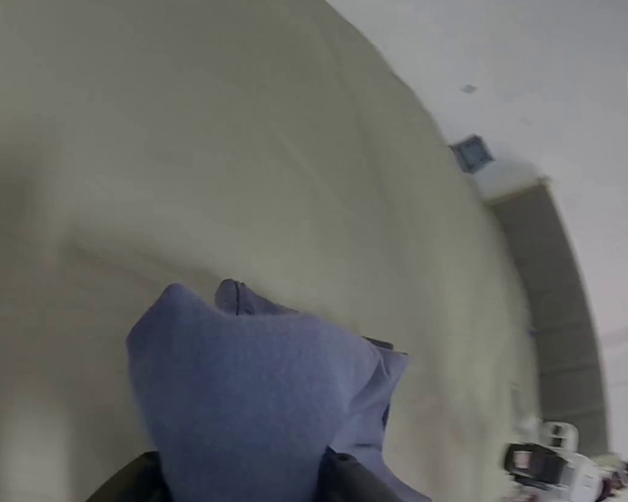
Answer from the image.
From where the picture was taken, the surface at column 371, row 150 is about 478mm away.
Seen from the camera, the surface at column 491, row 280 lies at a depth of 935mm.
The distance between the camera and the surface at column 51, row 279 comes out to 122mm.
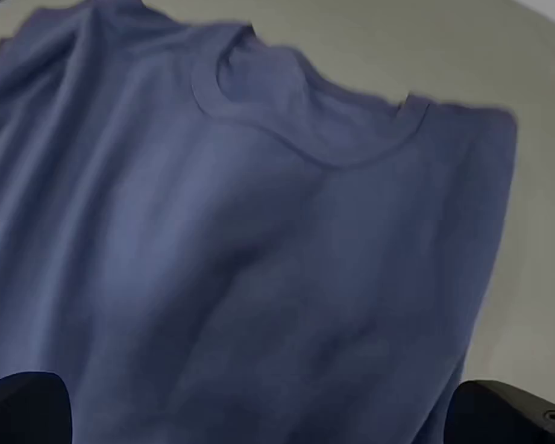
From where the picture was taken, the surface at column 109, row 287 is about 140mm away.
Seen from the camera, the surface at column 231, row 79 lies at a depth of 216mm.
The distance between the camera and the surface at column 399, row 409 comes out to 117mm.
